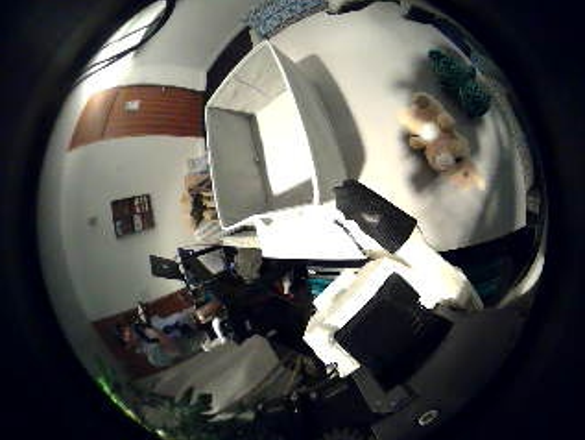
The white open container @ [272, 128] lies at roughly 13 inches from the camera.
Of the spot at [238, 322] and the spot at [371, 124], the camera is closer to the spot at [371, 124].
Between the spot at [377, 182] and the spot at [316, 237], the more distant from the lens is the spot at [316, 237].
